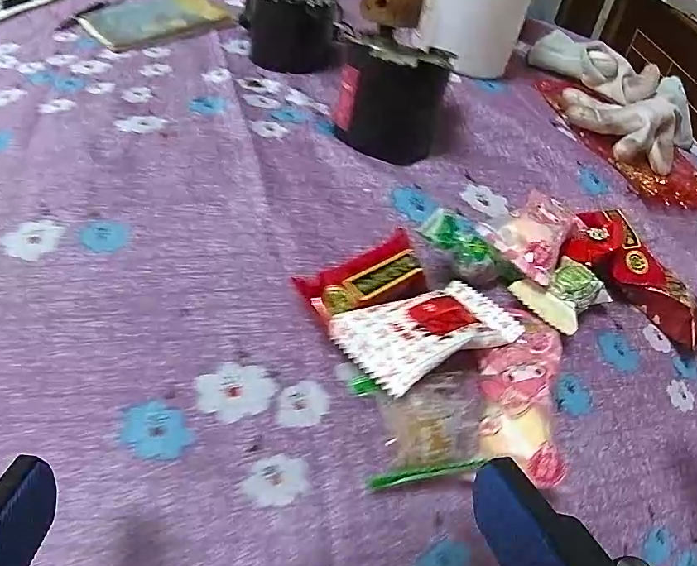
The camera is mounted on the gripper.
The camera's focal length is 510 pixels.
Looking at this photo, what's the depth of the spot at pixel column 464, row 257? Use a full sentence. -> From where the picture was taken, the spot at pixel column 464, row 257 is about 21.3 centimeters away.
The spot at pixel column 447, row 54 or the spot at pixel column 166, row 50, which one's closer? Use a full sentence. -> Of the spot at pixel column 166, row 50 and the spot at pixel column 447, row 54, the camera is closer to the spot at pixel column 447, row 54.
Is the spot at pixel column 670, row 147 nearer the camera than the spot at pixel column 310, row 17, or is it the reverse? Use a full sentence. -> Weighing the spot at pixel column 670, row 147 against the spot at pixel column 310, row 17 for camera distance, the nearer is the spot at pixel column 310, row 17.
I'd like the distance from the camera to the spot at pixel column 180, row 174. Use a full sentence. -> The distance from the camera to the spot at pixel column 180, row 174 is 22.9 centimeters.
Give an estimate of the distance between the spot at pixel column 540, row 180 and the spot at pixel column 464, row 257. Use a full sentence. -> The Euclidean distance from the spot at pixel column 540, row 180 to the spot at pixel column 464, row 257 measures 11.8 centimeters.
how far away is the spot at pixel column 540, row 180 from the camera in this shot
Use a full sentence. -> The spot at pixel column 540, row 180 sits 29.3 centimeters from the camera.
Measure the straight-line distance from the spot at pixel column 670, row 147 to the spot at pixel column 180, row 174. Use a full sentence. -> The actual distance between the spot at pixel column 670, row 147 and the spot at pixel column 180, row 174 is close to 38.2 centimeters.
